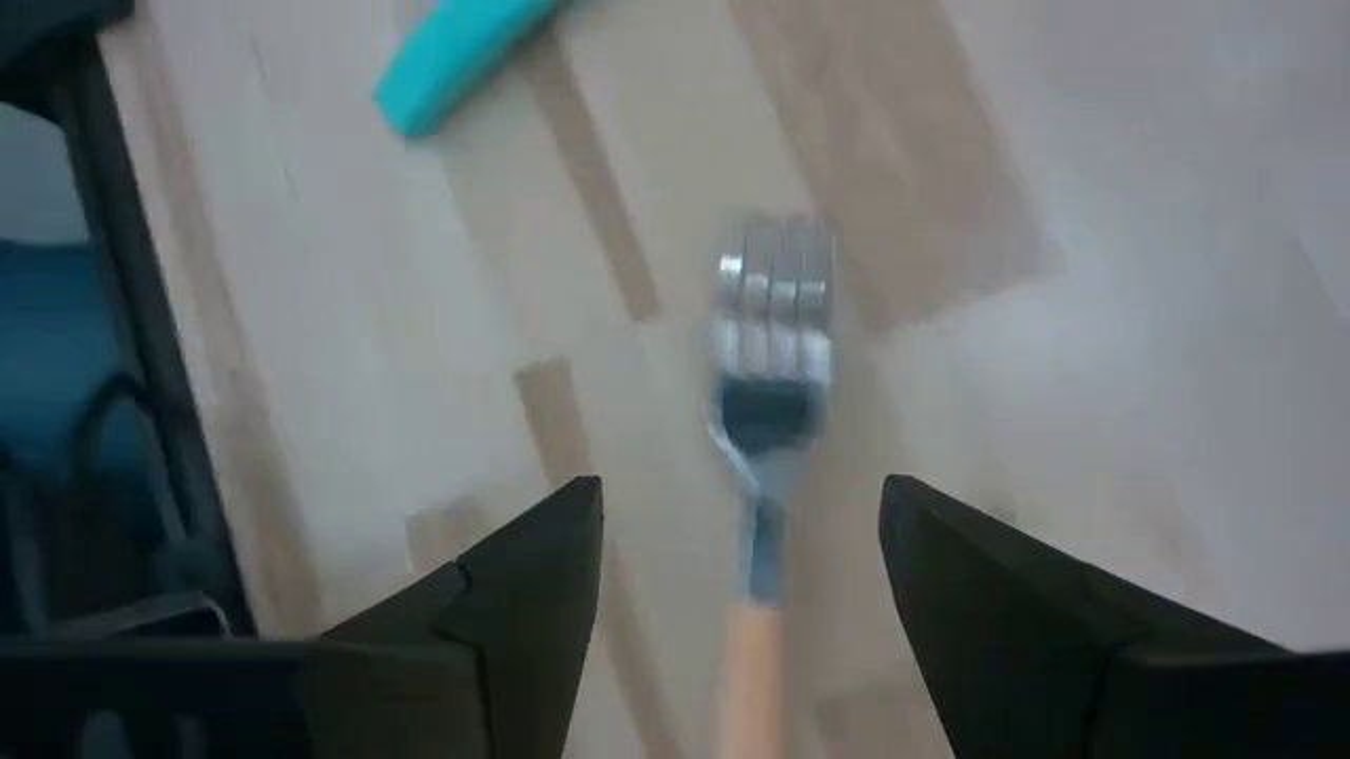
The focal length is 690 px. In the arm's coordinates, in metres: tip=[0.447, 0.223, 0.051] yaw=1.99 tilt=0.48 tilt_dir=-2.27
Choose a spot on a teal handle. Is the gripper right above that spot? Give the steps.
Teal handle: at (448, 49)
Spot straight below the gripper: (774, 479)
Offset right in the image ≈ -0.083 m
Offset up in the image ≈ 0.110 m
Image right, in the arm's axes = (cos(yaw), sin(yaw)) = (cos(1.99), sin(1.99)) = (-0.407, 0.913)
Image up, in the arm's axes = (-sin(yaw), cos(yaw)) = (-0.913, -0.407)
Move = offset right · image right + offset up · image up = -0.083 · (-0.407, 0.913) + 0.110 · (-0.913, -0.407) = (-0.067, -0.121) m
New position = tip + move = (0.447, 0.223) + (-0.067, -0.121) = (0.380, 0.102) m
Length of the move = √((-0.067)² + (-0.121)²) = 0.138 m
Lined up (within 0.02 m)? 0.138 ≥ 0.02, so no
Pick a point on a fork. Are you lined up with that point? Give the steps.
Fork: at (770, 308)
Spot straight below the gripper: (774, 479)
Offset right in the image ≈ -0.001 m
Offset up in the image ≈ 0.041 m
Image right, in the arm's axes = (cos(yaw), sin(yaw)) = (cos(1.99), sin(1.99)) = (-0.407, 0.913)
Image up, in the arm's axes = (-sin(yaw), cos(yaw)) = (-0.913, -0.407)
Move = offset right · image right + offset up · image up = -0.001 · (-0.407, 0.913) + 0.041 · (-0.913, -0.407) = (-0.037, -0.018) m
New position = tip + move = (0.447, 0.223) + (-0.037, -0.018) = (0.410, 0.205) m
Length of the move = √((-0.037)² + (-0.018)²) = 0.041 m
Lined up (within 0.02 m)? 0.041 ≥ 0.02, so no
